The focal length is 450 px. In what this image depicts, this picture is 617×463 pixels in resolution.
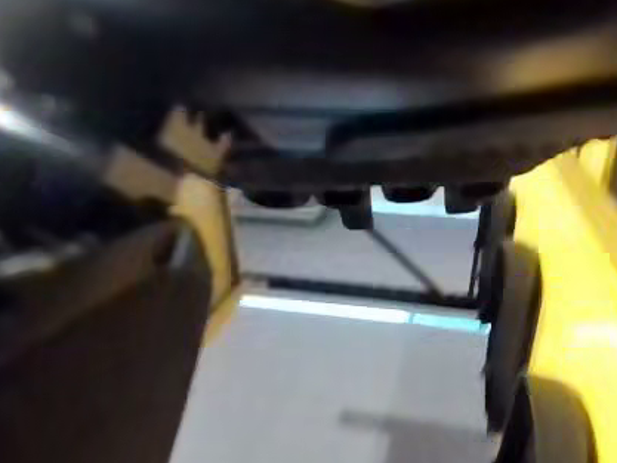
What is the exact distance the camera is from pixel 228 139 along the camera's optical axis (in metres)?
0.064

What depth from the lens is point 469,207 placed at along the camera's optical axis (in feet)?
0.342

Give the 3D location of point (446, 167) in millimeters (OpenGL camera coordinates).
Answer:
(20, 9, -67)

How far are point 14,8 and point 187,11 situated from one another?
1.9 cm

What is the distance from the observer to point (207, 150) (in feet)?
0.205

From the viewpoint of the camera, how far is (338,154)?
66 millimetres

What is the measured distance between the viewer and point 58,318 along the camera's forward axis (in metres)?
0.047

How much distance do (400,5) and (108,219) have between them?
0.040 metres

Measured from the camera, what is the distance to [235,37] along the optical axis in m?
0.051

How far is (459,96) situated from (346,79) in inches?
0.53

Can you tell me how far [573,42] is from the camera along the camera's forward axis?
0.050 meters

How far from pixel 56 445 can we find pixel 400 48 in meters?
0.059

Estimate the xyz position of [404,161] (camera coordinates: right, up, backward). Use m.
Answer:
(0.014, 0.010, -0.065)

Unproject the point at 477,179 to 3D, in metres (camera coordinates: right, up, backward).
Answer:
(0.027, 0.008, -0.071)

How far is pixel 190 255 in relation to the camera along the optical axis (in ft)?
0.210

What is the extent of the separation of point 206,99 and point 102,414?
0.040m

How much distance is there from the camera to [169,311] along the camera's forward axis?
0.060m

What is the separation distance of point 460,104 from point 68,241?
47 millimetres
